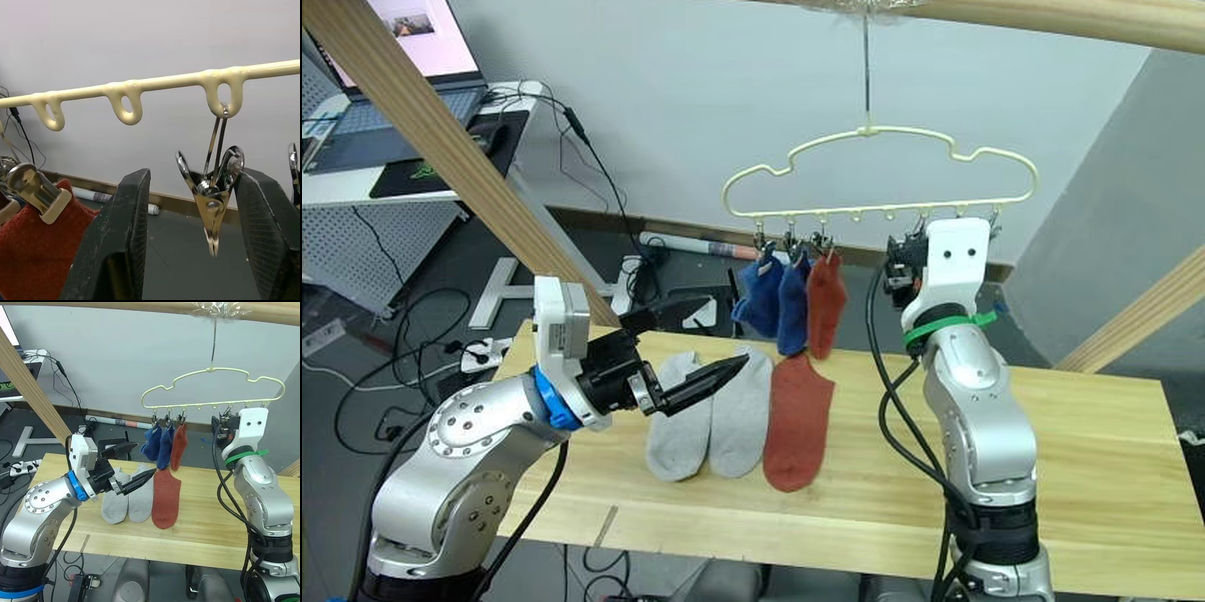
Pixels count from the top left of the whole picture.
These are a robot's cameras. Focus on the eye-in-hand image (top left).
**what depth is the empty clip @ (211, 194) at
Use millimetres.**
The camera is 114 millimetres from the empty clip @ (211, 194).

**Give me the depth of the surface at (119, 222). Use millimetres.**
Looks like 68 millimetres.

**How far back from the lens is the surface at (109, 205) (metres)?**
Depth: 0.076 metres.

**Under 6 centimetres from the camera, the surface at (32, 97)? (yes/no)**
no

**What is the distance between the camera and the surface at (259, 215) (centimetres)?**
I'd say 7.4 centimetres.

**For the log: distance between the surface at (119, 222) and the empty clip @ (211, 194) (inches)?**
Around 2.3 inches, point to point.

